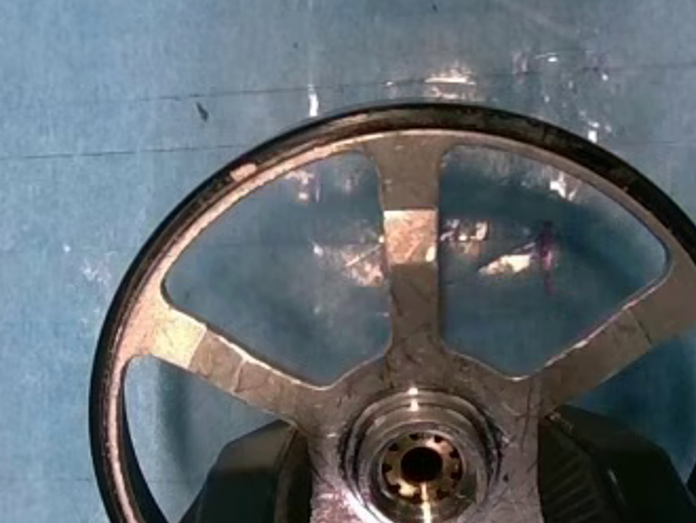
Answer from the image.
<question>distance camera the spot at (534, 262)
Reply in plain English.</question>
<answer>The spot at (534, 262) appears at a camera distance of 13.0 cm.</answer>
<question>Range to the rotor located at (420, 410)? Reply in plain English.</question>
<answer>In this image, the depth of the rotor located at (420, 410) is roughly 9.3 cm.</answer>
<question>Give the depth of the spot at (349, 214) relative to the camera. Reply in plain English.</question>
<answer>From where the picture was taken, the spot at (349, 214) is about 13.1 cm away.</answer>
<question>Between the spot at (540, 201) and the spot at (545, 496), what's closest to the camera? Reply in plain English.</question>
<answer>Between the spot at (540, 201) and the spot at (545, 496), the one more in the foreground is the spot at (545, 496).</answer>
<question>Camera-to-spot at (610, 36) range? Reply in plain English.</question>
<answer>The camera sees the spot at (610, 36) at a depth of 13.3 cm.</answer>
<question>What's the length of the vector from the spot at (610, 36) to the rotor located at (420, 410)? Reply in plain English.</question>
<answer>Between the spot at (610, 36) and the rotor located at (420, 410), the distance is 7.3 cm.</answer>
